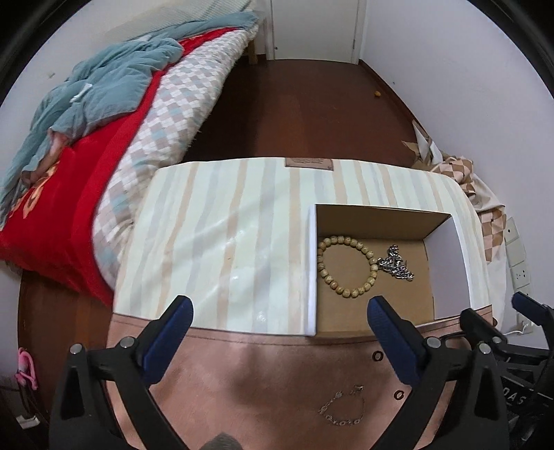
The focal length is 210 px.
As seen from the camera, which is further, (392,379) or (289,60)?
(289,60)

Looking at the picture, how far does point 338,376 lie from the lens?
0.18 metres

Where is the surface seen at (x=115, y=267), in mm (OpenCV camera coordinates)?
(-251, 50, 251)

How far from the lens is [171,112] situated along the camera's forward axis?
383 millimetres

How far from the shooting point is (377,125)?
1042mm

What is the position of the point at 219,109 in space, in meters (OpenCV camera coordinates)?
(-0.373, -0.788, 1.127)

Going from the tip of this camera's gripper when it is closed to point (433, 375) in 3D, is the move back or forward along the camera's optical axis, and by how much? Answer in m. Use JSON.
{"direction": "back", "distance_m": 0.087}

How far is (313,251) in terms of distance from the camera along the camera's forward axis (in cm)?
17.4

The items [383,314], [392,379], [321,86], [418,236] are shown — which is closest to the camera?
[383,314]

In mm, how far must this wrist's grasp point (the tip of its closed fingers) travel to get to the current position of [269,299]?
101

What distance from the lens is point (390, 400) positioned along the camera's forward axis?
0.16m

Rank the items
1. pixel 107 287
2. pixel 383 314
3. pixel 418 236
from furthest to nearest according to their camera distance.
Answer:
pixel 107 287 → pixel 418 236 → pixel 383 314

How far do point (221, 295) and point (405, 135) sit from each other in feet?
4.35

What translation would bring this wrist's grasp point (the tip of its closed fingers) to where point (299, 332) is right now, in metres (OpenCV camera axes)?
(0.022, 0.069, 0.078)

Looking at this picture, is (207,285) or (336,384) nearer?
(336,384)

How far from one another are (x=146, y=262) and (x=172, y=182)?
135mm

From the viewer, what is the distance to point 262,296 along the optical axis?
22.5 centimetres

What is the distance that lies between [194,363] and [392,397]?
232mm

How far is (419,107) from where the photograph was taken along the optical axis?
91.2 centimetres

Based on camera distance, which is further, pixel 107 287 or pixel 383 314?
pixel 107 287

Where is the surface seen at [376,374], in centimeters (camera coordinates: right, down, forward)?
(10.9, 15.5, 18.1)

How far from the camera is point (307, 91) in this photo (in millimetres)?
1209

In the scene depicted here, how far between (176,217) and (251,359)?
209 millimetres

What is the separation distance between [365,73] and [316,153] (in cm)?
137.8

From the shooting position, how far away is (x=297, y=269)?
238 millimetres

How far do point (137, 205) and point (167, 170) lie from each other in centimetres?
7.7

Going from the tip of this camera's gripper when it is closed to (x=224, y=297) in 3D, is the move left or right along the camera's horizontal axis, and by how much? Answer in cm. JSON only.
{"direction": "left", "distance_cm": 6.1}
